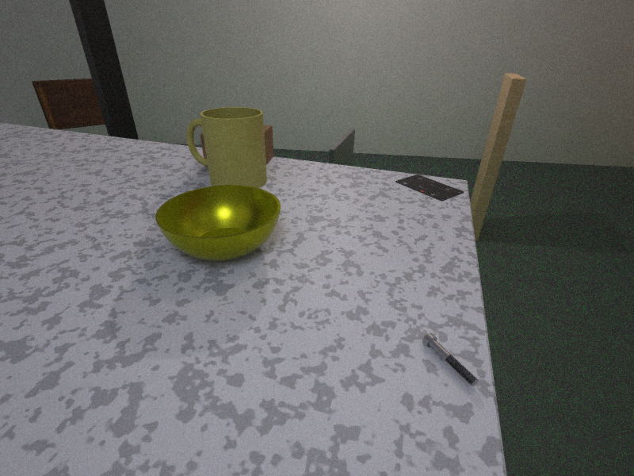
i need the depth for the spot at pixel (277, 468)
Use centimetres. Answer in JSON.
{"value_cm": 17.5}
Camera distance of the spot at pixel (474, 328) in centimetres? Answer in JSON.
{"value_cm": 26.1}
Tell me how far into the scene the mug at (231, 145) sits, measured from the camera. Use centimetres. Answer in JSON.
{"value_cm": 44.3}
